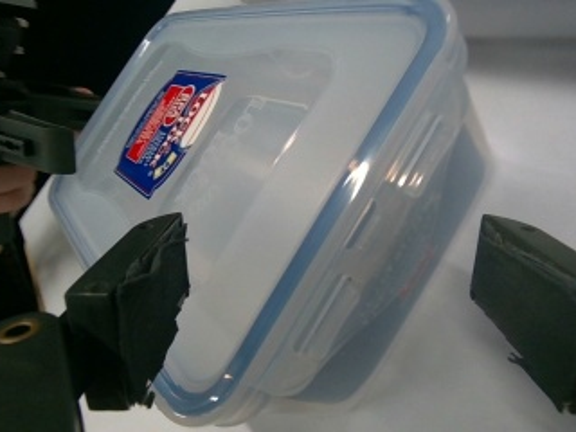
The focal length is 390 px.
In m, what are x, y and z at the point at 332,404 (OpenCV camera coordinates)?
(0.015, 0.065, 0.133)

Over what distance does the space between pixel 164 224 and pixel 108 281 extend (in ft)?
0.074

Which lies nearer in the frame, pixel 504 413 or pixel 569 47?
pixel 504 413

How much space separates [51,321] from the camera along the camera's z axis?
0.063m

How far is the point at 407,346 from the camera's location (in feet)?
0.410

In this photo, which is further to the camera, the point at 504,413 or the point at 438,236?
the point at 438,236

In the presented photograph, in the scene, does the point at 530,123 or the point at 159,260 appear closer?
the point at 159,260

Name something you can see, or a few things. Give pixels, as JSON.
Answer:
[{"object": "container", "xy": [294, 162]}]

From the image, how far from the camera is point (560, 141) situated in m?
0.121

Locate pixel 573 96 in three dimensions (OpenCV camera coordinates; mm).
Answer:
(93, -39, 124)

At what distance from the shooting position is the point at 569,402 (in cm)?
6.6

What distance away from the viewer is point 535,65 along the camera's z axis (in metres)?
0.136

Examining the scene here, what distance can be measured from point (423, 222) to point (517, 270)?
0.058 metres

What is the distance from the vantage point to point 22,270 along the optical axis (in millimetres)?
379

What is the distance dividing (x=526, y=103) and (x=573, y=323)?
96mm

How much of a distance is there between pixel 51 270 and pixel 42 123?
0.185m

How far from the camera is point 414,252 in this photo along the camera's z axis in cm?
13.3

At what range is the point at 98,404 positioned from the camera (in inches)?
2.64
